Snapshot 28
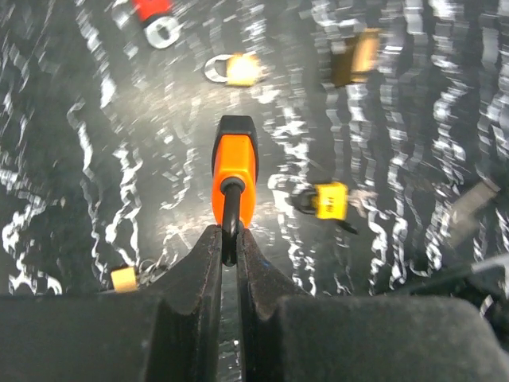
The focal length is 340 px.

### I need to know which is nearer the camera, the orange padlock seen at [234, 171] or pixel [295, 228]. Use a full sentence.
The nearer to the camera, of the orange padlock seen at [234, 171] and pixel [295, 228], is the orange padlock seen at [234, 171].

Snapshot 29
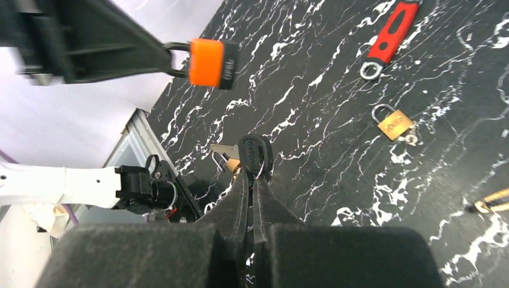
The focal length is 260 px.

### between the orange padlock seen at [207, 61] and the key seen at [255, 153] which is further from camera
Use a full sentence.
Between the orange padlock seen at [207, 61] and the key seen at [255, 153], the object deeper in the scene is the orange padlock.

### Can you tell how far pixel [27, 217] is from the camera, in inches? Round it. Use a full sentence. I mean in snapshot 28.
The range from the camera to pixel [27, 217] is 14 inches.

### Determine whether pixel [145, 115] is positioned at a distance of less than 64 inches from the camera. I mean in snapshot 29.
Yes.

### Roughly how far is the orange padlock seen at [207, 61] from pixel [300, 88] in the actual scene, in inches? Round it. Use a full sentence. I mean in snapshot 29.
The 3D distance between the orange padlock seen at [207, 61] and pixel [300, 88] comes to 11 inches.

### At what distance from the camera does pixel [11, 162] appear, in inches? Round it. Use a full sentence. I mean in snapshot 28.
The z-distance from the camera to pixel [11, 162] is 14 inches.

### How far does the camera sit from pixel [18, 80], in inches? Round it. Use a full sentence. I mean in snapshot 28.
Pixel [18, 80] appears at a camera distance of 14 inches.

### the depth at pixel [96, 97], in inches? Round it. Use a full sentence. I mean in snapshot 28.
The z-distance from the camera to pixel [96, 97] is 15 inches.

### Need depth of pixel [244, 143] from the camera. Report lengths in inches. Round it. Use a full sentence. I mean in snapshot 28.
The camera is separated from pixel [244, 143] by 6 inches.

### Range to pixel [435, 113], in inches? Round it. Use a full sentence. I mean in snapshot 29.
Looking through the camera, pixel [435, 113] is about 14 inches away.

